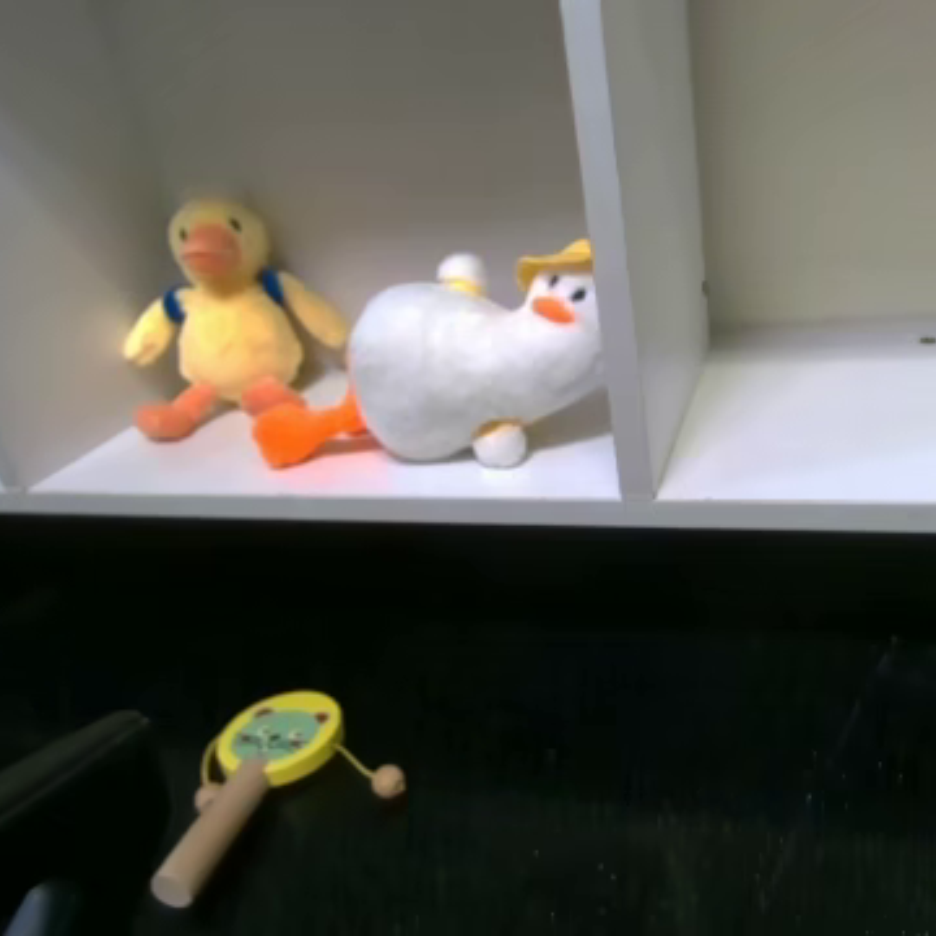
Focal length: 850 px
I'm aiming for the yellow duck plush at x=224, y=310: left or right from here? Left
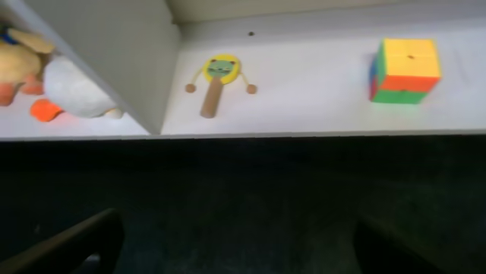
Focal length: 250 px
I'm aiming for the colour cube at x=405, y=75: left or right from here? Right
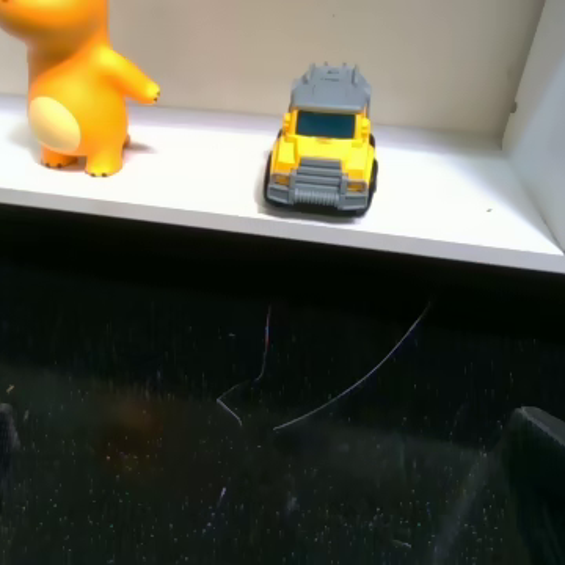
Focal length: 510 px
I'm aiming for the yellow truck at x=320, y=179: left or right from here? Right
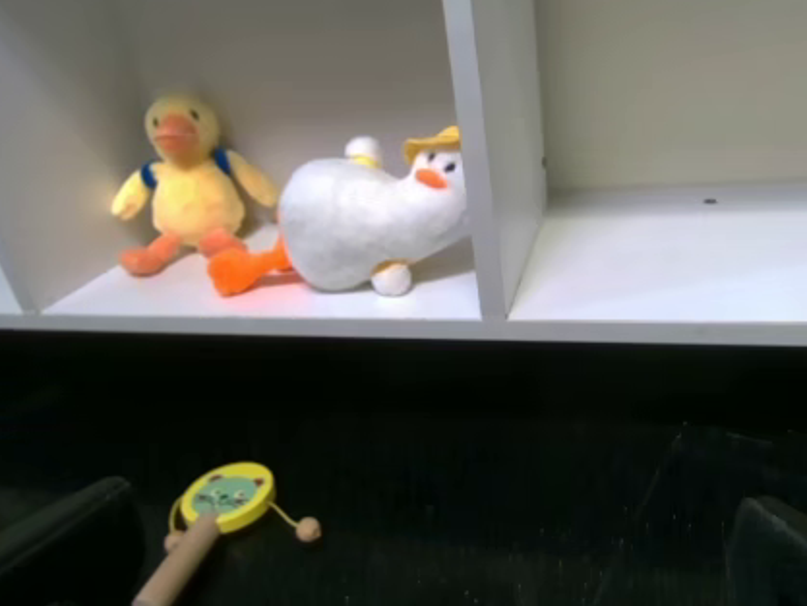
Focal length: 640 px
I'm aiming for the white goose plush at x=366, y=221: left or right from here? Left
